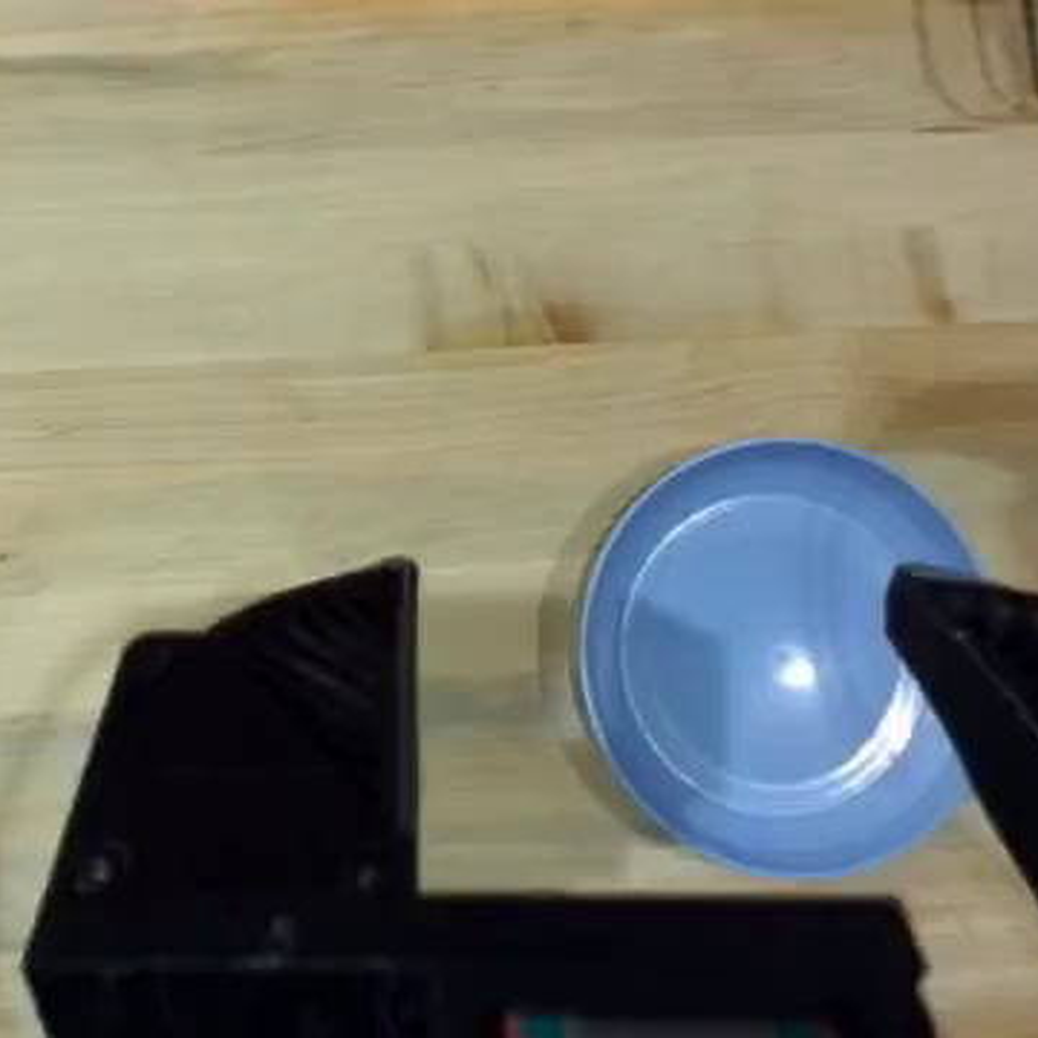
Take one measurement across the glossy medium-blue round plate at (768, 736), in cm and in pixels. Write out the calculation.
Actual span ≈ 17.5 cm
Edges: (768, 872), (779, 442)
Span in pixels = √((779 - 768)² + (872 - 442)²) = 430 px
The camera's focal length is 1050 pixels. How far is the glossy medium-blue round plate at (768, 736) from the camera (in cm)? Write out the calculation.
Depth = focal length · actual span / span in pixels = 1050 · 17.5 / 430 = 42.7 cm
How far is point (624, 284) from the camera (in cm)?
46.0
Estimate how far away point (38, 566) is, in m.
0.424
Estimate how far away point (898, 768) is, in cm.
44.0
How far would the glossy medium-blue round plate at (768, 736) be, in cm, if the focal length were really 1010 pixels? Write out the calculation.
Depth = focal length · actual span / span in pixels = 1010 · 17.5 / 430 = 41.1 cm
